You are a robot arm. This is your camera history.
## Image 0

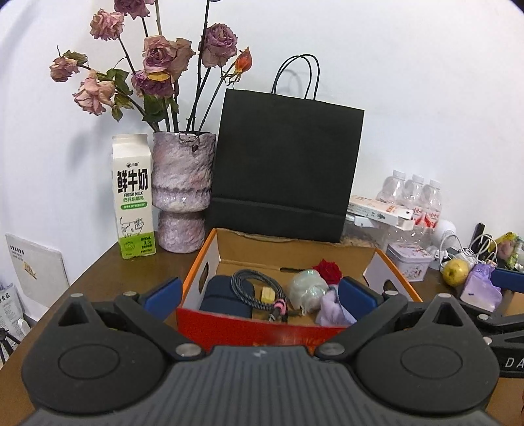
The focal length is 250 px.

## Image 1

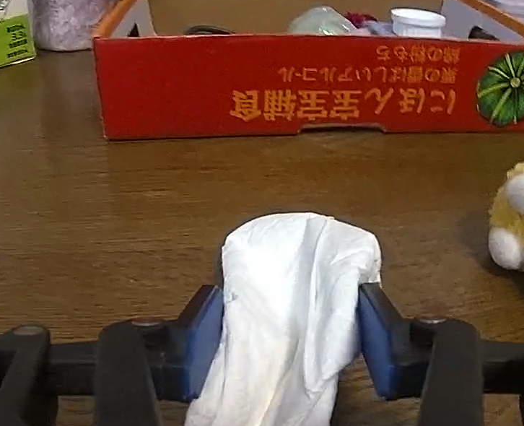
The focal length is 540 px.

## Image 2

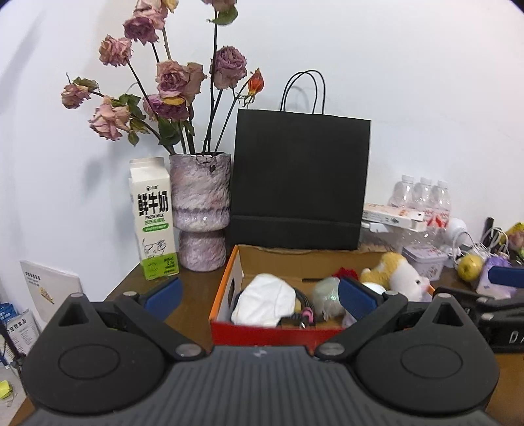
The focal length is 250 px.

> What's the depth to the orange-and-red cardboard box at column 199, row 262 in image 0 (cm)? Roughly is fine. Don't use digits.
thirty-three centimetres
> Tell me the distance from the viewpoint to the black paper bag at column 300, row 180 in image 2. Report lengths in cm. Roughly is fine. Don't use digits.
forty-four centimetres
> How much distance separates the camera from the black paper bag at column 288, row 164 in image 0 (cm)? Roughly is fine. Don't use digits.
forty-two centimetres
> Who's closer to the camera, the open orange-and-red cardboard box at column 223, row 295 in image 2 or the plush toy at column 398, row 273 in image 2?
the open orange-and-red cardboard box
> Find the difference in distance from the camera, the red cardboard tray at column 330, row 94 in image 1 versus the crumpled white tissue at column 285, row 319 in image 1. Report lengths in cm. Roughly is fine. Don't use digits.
twenty centimetres
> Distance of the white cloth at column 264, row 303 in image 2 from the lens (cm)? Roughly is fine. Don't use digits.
thirty-two centimetres
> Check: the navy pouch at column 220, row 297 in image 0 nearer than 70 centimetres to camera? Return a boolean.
true
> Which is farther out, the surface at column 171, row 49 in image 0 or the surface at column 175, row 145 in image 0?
the surface at column 175, row 145 in image 0
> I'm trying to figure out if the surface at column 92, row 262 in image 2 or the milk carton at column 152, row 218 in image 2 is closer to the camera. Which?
the milk carton at column 152, row 218 in image 2
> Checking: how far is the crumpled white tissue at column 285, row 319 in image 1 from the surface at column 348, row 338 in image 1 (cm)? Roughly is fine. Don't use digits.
two centimetres
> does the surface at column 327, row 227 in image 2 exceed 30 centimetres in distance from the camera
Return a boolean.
true
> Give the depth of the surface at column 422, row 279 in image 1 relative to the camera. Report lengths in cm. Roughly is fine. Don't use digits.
twenty-four centimetres
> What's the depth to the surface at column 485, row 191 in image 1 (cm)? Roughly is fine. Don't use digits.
thirty centimetres
